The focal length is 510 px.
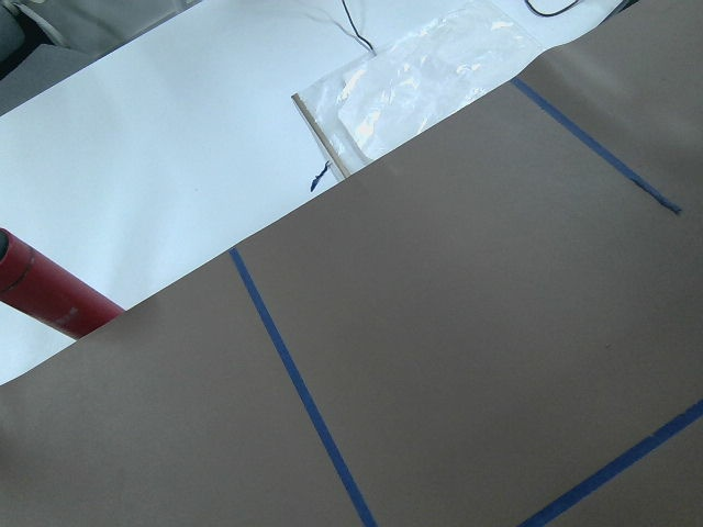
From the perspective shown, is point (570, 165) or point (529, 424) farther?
point (570, 165)

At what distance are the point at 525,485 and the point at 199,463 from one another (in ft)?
0.98

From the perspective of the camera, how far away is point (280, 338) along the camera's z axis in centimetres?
53.7

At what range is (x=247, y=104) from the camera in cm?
87.4

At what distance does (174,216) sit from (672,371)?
67.6cm

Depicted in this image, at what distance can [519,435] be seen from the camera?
0.44m

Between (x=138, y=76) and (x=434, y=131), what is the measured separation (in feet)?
2.15

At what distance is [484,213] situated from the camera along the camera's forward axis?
0.55m

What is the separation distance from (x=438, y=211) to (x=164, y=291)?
331 mm

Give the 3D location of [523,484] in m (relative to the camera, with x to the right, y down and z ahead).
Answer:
(0.142, 0.181, 0.422)

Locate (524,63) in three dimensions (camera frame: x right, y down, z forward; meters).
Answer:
(0.263, -0.311, 0.779)

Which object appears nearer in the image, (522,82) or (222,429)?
(222,429)

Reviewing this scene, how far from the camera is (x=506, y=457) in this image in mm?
435

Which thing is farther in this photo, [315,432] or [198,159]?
[198,159]

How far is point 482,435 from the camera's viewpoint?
1.469 feet

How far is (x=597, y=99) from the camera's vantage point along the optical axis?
0.59 m

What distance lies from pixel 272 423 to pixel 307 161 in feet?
1.39

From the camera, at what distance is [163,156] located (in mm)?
861

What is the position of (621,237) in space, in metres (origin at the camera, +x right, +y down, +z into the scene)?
(0.266, -0.029, 0.504)

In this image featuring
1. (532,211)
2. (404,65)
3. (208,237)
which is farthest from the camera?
(404,65)

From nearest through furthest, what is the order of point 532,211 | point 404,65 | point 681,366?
point 681,366, point 532,211, point 404,65

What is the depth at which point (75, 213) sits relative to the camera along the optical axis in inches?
33.15

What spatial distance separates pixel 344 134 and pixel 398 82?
0.13 meters
